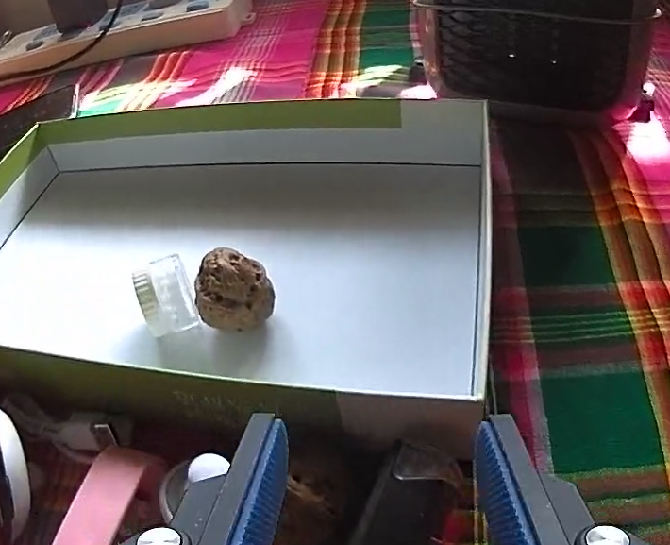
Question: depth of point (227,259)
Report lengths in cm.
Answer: 19.5

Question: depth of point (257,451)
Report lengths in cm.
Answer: 10.4

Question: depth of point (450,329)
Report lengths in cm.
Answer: 19.7

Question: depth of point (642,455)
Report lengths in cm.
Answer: 15.3

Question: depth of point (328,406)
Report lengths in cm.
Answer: 14.9

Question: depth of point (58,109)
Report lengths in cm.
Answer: 35.9

